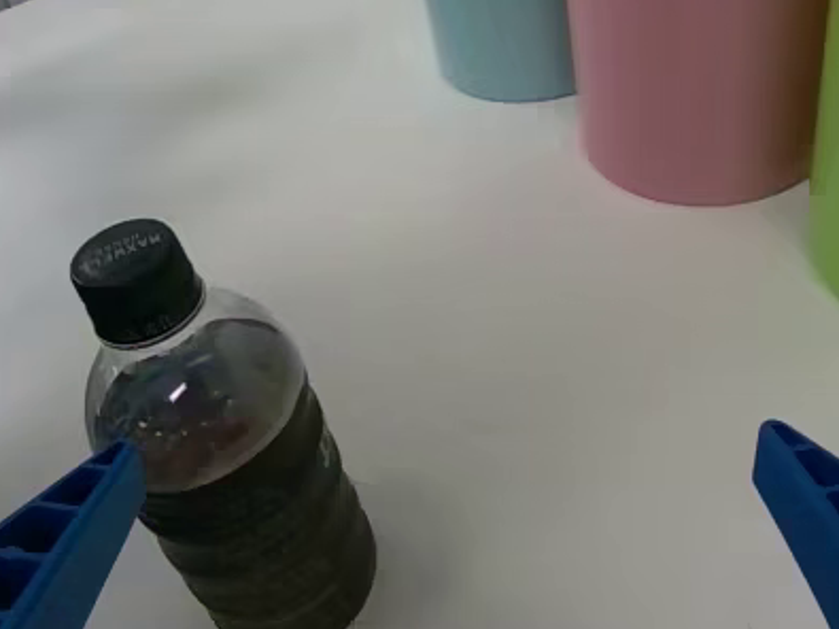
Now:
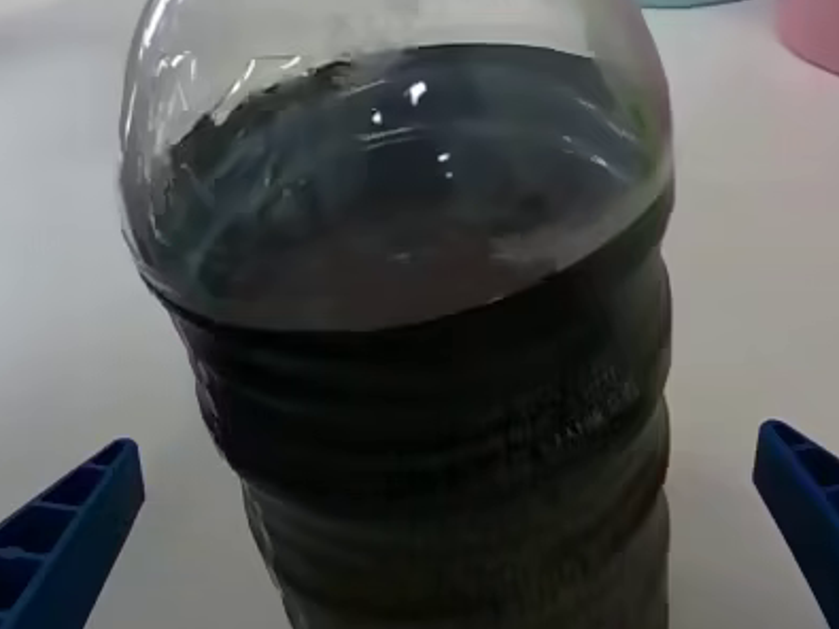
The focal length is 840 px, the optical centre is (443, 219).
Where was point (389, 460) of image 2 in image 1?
[187, 525]
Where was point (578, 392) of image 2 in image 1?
[255, 501]
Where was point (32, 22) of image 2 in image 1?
[39, 84]
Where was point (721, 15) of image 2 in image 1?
[550, 110]
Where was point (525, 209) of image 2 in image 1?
[219, 452]
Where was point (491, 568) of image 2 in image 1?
[237, 557]
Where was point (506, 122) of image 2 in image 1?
[211, 424]
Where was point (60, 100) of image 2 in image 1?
[65, 174]
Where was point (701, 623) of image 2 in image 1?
[401, 566]
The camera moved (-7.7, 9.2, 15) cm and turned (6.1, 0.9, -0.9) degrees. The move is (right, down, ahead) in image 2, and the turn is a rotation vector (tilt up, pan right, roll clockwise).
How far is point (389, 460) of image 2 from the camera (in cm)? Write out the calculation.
Same point in image 1: (187, 525)
Lens distortion: small
With the camera's turn undone = (187, 525) rotated by (-6.1, -0.9, 0.9) degrees = (154, 628)
Disparity in x = 154 - 389 = -235 px
Pixels from centre = 154 - 443 = -289 px
Depth = (focal length × move right - pixels from centre × move ahead) / disparity = (840 × (-7.7) - (-289) × 15) / (-235) = (-6468 - (-4335)) / (-235) = -2133 / (-235) = 9.1 cm
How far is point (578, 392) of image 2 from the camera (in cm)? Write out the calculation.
Same point in image 1: (255, 501)
Lens distortion: small
With the camera's turn undone = (255, 501) rotated by (-6.1, -0.9, 0.9) degrees = (227, 603)
Disparity in x = 227 - 578 = -351 px
Pixels from centre = 227 - 443 = -216 px
Depth = (focal length × move right - pixels from centre × move ahead) / disparity = (840 × (-7.7) - (-216) × 15) / (-351) = (-6468 - (-3240)) / (-351) = -3228 / (-351) = 9.2 cm
